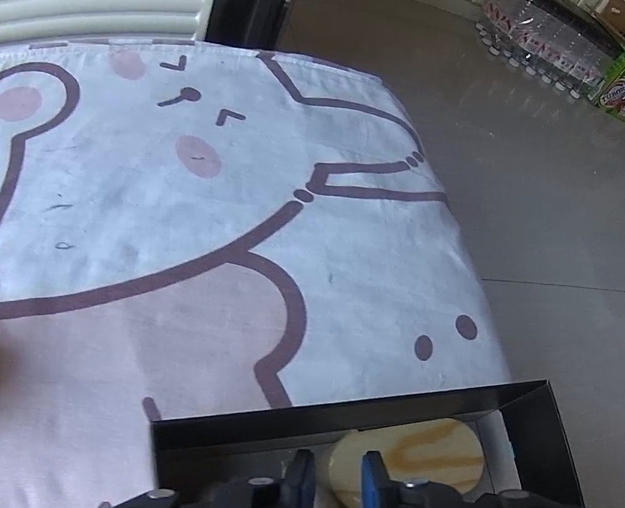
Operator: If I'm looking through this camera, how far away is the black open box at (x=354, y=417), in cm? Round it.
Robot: 19 cm
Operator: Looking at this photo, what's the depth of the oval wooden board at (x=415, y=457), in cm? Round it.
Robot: 21 cm
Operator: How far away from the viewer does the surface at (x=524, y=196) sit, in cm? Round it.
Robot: 76 cm
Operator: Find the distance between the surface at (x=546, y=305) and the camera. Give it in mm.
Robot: 616 mm
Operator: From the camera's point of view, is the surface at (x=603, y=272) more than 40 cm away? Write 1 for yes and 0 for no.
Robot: 1
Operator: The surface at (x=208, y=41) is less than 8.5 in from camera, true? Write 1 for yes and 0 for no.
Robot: 0
